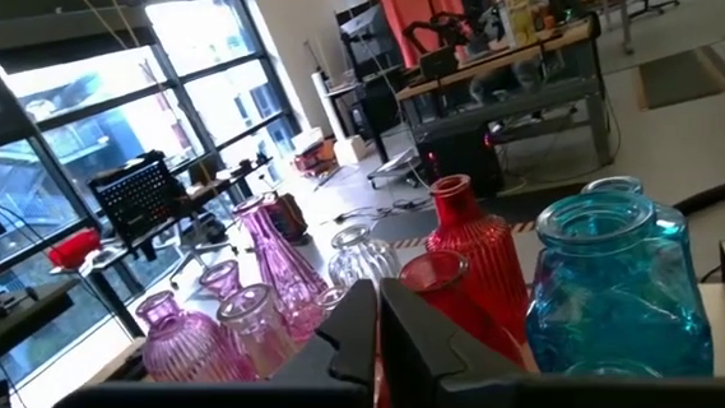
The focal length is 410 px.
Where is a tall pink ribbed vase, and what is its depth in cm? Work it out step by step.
Location: (291, 276)
Edge pixels: (261, 279), (302, 256)
Size in pixels = √((302 - 261)² + (279 - 256)²) = 47 px
Real size ≈ 4.7 cm
Depth = focal length · real size / size in pixels = 410 · 4.7 / 47 = 41.0 cm
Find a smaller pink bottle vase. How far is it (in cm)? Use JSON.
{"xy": [191, 353], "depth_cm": 30.9}
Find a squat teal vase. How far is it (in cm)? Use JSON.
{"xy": [616, 315], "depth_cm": 16.5}
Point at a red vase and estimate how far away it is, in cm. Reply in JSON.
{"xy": [474, 235], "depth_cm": 27.4}
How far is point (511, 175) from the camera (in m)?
3.04
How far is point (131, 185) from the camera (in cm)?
234.9
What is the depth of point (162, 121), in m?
4.34
